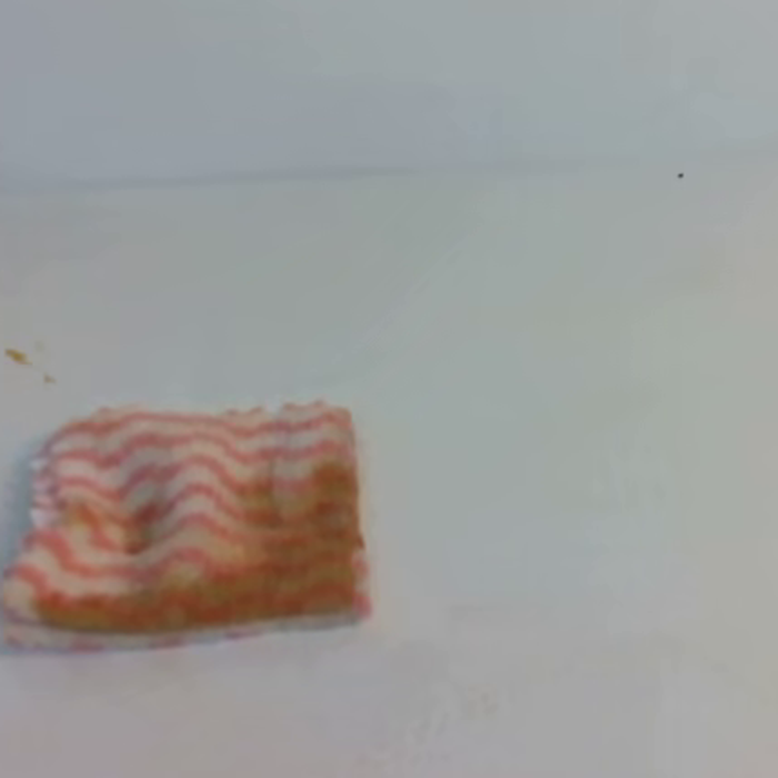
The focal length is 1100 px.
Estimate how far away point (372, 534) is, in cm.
37.8
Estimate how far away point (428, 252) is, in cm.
53.5
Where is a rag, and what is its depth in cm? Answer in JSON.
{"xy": [191, 523], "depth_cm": 35.0}
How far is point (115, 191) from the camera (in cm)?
56.7
